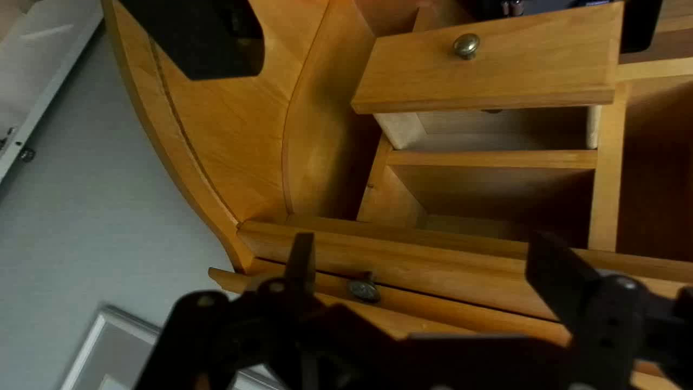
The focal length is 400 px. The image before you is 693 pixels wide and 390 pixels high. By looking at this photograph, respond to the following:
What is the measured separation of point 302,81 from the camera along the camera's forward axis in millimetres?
473

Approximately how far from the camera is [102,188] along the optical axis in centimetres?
93.6

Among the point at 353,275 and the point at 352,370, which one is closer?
the point at 352,370

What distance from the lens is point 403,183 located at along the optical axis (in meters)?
0.467

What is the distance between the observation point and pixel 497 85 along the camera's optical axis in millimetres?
316

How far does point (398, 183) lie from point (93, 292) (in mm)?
759

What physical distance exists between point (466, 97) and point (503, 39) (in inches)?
2.41

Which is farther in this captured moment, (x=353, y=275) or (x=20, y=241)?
(x=20, y=241)

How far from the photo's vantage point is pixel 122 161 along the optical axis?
0.946 metres

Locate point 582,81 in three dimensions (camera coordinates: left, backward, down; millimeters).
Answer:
(-165, -280, -82)

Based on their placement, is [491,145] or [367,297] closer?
[367,297]

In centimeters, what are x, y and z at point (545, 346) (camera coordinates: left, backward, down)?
(-4.6, -9.3, 3.5)

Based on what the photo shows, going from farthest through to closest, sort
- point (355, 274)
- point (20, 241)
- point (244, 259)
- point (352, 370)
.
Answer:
point (20, 241)
point (244, 259)
point (355, 274)
point (352, 370)

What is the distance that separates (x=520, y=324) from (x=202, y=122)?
316 millimetres

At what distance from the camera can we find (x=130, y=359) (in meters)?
0.790

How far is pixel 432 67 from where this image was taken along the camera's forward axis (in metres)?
0.357

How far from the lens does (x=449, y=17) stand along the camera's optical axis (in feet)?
1.625

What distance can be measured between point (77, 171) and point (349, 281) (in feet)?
3.021

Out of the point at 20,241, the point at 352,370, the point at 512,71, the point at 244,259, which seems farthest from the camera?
the point at 20,241

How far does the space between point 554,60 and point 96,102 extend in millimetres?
1099

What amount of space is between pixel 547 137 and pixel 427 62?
156mm

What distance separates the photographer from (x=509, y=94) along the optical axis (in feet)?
1.009

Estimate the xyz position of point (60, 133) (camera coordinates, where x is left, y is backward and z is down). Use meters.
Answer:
(0.745, -1.027, -0.164)
